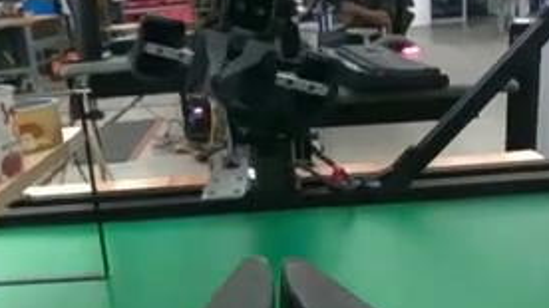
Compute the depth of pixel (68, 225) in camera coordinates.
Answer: The camera is 75.6 cm from pixel (68, 225).
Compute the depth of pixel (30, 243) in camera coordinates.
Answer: The camera is 70.7 cm from pixel (30, 243).
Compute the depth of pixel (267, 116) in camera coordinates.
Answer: The camera is 72.5 cm from pixel (267, 116).
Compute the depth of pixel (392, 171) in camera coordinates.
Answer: The camera is 75.5 cm from pixel (392, 171).
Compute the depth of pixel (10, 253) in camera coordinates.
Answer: The camera is 68.4 cm from pixel (10, 253).
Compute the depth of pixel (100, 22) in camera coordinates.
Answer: The camera is 120.4 cm from pixel (100, 22).
